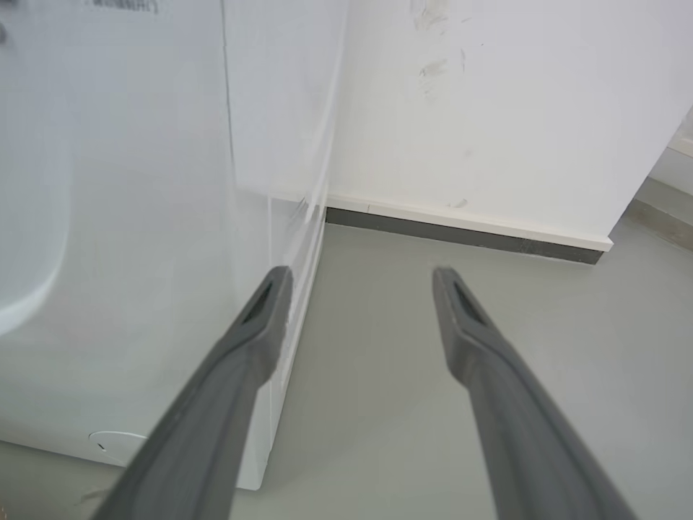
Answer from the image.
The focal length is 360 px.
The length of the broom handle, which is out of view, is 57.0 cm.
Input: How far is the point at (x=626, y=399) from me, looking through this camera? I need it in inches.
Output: About 22.8 inches.
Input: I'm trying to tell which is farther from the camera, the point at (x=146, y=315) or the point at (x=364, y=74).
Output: The point at (x=364, y=74).
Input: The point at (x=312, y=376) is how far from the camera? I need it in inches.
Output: About 22.0 inches.
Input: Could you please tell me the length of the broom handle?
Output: The broom handle is 57.0 cm long.
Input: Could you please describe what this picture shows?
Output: A two-fingered gripper reaches over a plain grey floor beside a glossy white appliance-like object, with a scuffed white wall behind.
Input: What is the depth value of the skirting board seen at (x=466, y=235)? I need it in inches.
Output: About 33.9 inches.
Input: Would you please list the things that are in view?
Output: In view are two gripper fingers, a large glossy white appliance-like object, a white wall with trim along its base, and a grey floor.
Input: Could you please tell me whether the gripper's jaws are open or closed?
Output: The gripper's jaws are open.
